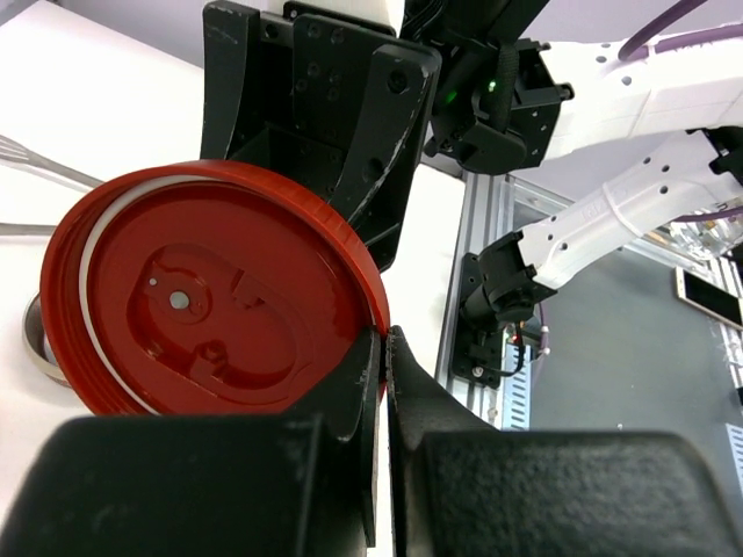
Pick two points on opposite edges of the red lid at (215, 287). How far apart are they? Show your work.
True span ≈ 11.2 cm
Opposite edges: (41, 287), (382, 287)
Apparent span = 382 − 41 = 341 px
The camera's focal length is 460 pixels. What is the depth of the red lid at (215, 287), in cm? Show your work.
Depth = focal length × true span / apparent span = 460 × 11.2 / 341 = 15.1 cm
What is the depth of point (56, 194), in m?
0.520
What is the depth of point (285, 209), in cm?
13.7
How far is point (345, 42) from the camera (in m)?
0.171
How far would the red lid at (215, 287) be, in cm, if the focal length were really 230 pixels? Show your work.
Depth = focal length × true span / apparent span = 230 × 11.2 / 341 = 7.6 cm
